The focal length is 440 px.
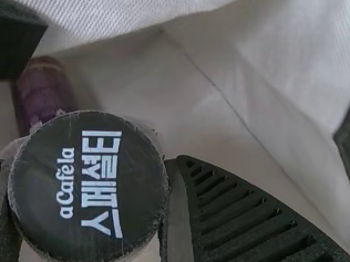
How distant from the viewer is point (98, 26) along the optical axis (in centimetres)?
15.4

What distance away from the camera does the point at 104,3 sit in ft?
0.489

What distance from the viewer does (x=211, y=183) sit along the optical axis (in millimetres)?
106

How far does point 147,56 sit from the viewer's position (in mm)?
474

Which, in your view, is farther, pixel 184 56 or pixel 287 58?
pixel 184 56

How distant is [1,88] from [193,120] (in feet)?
0.681

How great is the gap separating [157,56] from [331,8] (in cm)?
32.8

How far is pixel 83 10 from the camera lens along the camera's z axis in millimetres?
149

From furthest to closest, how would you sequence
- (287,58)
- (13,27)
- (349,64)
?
(287,58) → (349,64) → (13,27)

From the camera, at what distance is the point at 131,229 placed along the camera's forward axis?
9.6 centimetres

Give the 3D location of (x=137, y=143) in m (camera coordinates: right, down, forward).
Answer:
(-0.009, 0.003, 0.099)

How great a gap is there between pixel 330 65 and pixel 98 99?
304 millimetres

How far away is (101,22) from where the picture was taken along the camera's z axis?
0.154 m

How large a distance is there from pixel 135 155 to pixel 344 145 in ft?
0.287

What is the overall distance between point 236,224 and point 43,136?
4.6cm

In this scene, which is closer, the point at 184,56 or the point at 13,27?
the point at 13,27

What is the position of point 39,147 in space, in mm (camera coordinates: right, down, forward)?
(-31, 4, 96)

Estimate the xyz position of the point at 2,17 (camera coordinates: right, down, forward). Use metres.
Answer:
(-0.049, -0.033, 0.119)

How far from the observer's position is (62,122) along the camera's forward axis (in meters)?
0.098

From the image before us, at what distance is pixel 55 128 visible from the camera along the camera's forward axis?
0.097 m

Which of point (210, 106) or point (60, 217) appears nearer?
point (60, 217)

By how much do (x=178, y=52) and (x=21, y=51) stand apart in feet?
1.150

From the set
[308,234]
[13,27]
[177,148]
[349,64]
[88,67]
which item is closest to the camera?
[308,234]
